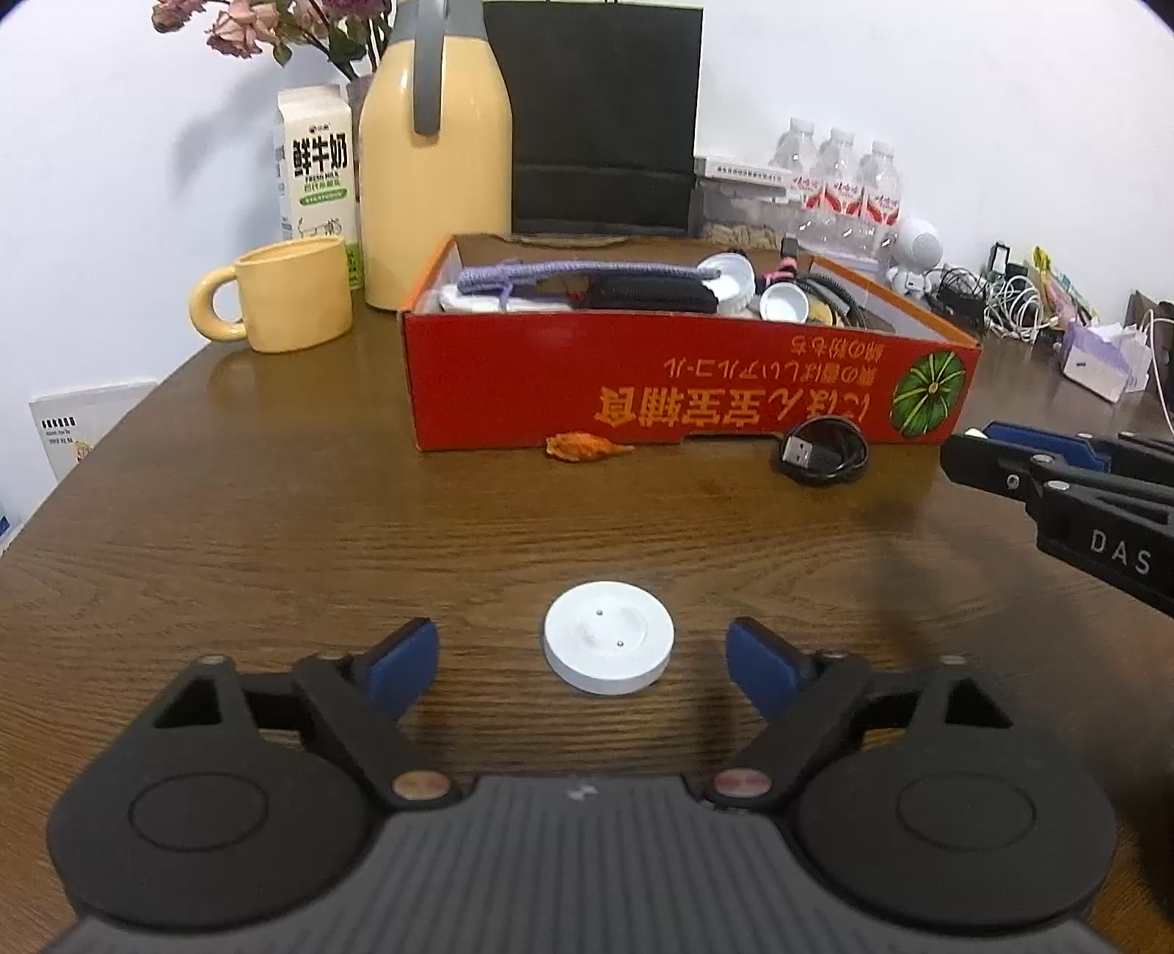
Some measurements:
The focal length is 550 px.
What's the actual width across the white disc located at (x=605, y=634)?
A. 2.1 cm
B. 4.0 cm
C. 0.5 cm
D. 1.1 cm
B. 4.0 cm
Estimate depth: the yellow jug.
A. 7.8 cm
B. 34.0 cm
C. 16.3 cm
B. 34.0 cm
Who's farther from the camera here, the yellow mug or the white disc located at (x=605, y=634)?
A. the white disc
B. the yellow mug
B. the yellow mug
